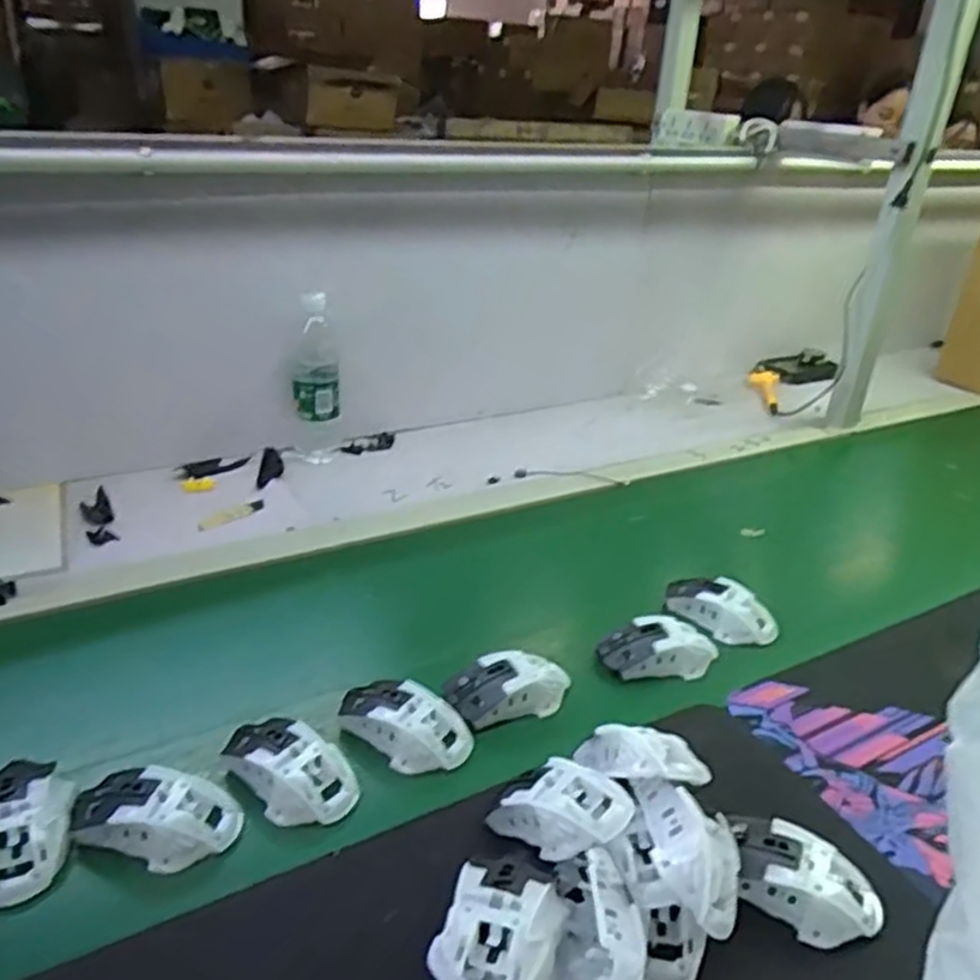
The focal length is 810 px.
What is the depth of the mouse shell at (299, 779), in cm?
61.0
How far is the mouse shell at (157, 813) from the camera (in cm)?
56.5
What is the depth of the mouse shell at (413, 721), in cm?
65.5
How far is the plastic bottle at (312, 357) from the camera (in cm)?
104.9
